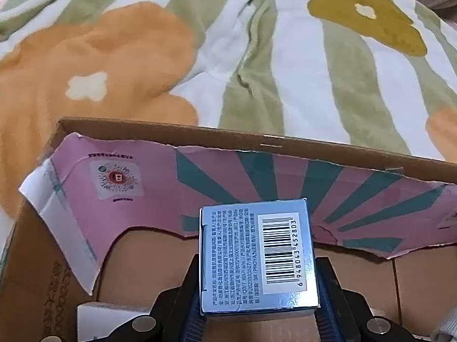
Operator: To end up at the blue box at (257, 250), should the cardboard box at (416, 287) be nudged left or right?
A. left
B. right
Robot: A
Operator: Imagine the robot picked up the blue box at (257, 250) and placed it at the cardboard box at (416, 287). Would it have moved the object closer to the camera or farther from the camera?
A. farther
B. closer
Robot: A
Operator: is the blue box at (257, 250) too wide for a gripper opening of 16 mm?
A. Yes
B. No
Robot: A
